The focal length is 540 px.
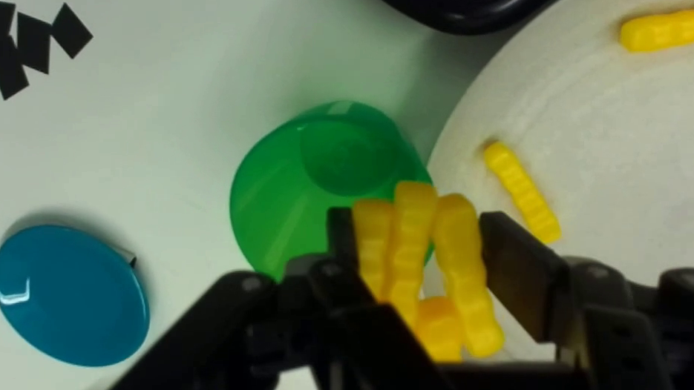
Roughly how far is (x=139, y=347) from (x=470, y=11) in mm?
263

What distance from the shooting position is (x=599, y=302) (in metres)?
0.114

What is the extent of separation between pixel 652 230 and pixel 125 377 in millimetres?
260

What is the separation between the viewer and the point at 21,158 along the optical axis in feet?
0.962

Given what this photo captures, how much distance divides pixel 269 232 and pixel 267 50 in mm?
90

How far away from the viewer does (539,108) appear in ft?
0.824

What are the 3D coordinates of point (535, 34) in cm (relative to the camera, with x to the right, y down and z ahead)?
(7.3, -6.3, 21.5)

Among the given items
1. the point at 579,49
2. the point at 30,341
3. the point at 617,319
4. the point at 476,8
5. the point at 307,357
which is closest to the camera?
the point at 617,319

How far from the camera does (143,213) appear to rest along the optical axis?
0.299m

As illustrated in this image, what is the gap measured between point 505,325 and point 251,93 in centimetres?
17.8

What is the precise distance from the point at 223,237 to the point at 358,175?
9.3 centimetres

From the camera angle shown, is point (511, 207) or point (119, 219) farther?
point (119, 219)

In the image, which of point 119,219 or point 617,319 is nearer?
point 617,319

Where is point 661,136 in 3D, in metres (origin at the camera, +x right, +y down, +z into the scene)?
(0.142, -0.027, 0.255)

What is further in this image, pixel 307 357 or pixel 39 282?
pixel 39 282

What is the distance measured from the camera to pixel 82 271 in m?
0.312

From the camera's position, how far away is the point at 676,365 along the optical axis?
0.124 metres

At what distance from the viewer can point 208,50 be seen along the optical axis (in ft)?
0.855

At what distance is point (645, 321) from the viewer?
10.3 centimetres

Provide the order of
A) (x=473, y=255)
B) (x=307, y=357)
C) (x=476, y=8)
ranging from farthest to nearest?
(x=476, y=8) > (x=473, y=255) > (x=307, y=357)

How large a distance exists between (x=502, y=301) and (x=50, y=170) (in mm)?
254

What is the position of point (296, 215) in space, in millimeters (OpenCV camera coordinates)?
(-23, 9, 246)

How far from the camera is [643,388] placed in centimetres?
8.5
